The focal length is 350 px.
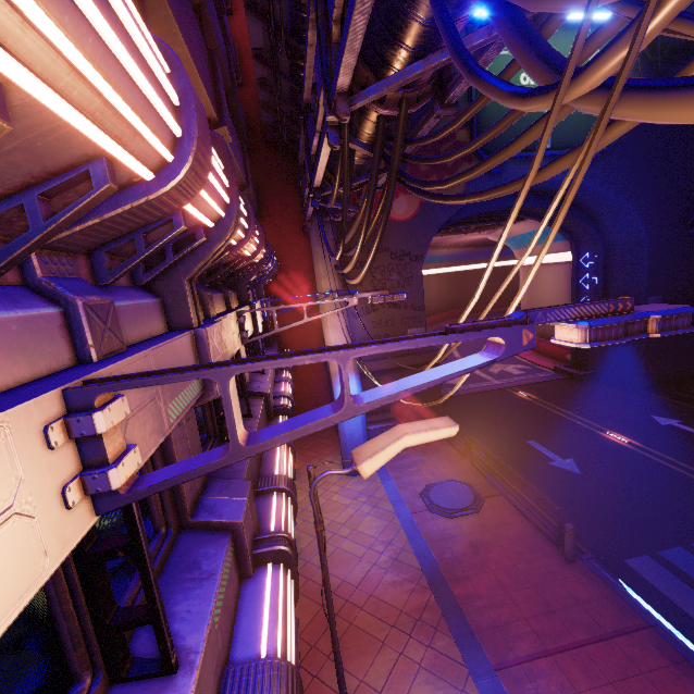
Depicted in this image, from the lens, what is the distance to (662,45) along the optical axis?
17398mm

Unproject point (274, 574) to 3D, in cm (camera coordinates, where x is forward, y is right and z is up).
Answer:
(415, -86, -272)

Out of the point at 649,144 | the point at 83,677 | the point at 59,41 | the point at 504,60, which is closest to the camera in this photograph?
the point at 59,41

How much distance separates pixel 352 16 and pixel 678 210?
2437 centimetres

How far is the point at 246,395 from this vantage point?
23.8 feet

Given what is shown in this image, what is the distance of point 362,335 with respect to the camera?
17.6 m

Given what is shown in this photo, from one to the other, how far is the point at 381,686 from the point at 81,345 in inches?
342

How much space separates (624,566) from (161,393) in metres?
12.3

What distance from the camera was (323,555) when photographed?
14.5 ft

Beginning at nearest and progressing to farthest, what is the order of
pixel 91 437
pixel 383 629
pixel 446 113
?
pixel 91 437
pixel 446 113
pixel 383 629

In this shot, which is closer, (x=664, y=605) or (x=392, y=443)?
(x=392, y=443)

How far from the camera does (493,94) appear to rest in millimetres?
2356

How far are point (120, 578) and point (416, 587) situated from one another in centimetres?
837

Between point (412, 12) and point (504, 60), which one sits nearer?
point (412, 12)

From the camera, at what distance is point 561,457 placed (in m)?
14.6

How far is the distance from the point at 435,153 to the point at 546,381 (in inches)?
647

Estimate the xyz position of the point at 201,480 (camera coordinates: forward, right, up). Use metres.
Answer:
(4.46, -1.86, -1.71)

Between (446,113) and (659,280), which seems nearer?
(446,113)

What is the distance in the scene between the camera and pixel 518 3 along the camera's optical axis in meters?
2.39

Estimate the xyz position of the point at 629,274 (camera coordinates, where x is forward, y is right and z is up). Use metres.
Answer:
(20.66, 16.75, 4.28)

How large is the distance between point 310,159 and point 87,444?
1039cm

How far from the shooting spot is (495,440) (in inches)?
654

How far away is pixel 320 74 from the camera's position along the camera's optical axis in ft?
20.8
